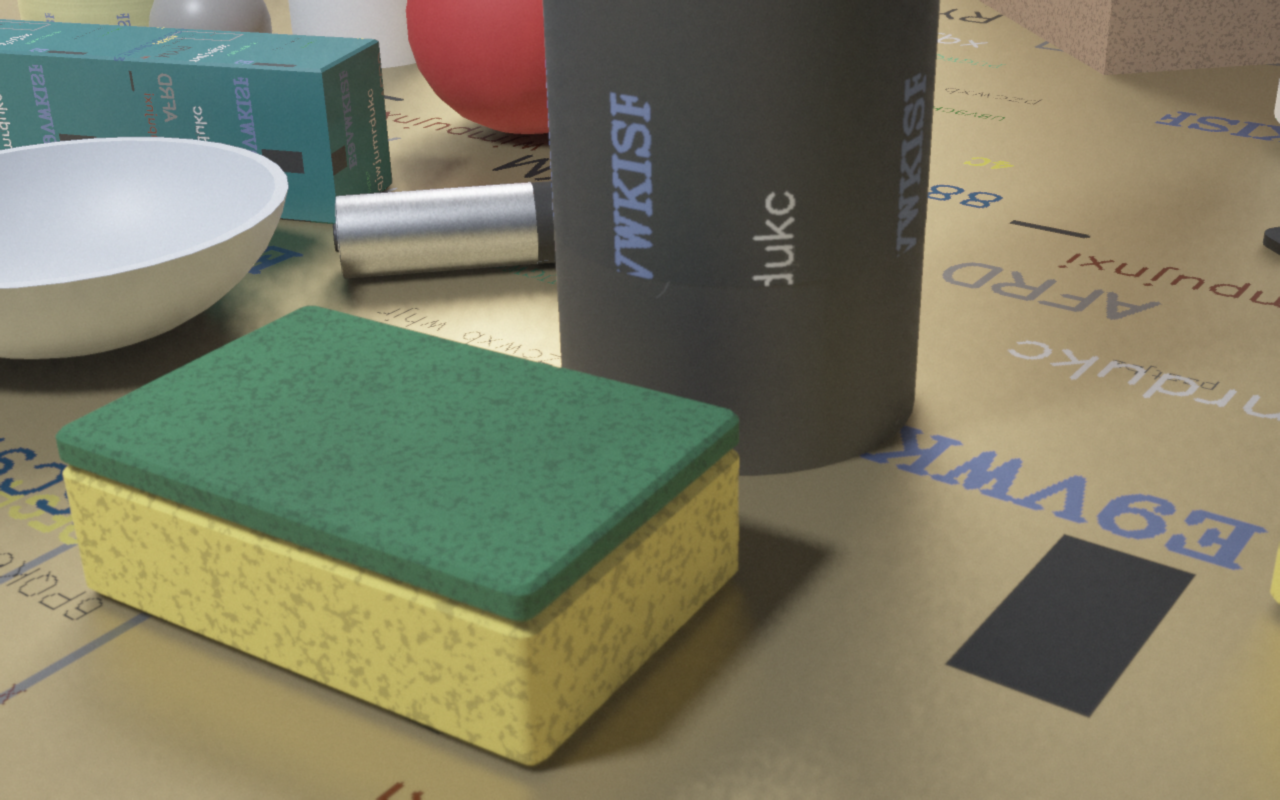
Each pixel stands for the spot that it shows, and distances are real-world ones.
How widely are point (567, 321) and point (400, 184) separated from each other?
0.560 feet

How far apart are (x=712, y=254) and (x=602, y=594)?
80 mm

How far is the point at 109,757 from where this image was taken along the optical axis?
23.5 centimetres

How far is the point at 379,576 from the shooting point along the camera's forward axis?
0.758 ft

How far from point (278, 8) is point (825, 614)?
0.514 metres

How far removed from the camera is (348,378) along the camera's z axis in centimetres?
27.6

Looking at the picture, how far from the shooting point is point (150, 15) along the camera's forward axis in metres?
0.557

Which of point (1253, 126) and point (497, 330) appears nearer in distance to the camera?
point (497, 330)

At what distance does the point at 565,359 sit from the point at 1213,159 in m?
0.250

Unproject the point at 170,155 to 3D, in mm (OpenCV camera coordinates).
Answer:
(-124, -65, 416)

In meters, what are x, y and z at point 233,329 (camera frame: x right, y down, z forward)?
(-0.097, -0.017, 0.377)

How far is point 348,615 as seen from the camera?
0.776 ft

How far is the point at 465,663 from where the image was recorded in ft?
0.743

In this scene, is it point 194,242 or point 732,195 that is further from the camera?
point 194,242

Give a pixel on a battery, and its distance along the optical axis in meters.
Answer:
[444, 229], 0.395 meters

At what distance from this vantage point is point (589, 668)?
23.4 centimetres

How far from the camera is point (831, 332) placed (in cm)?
29.7
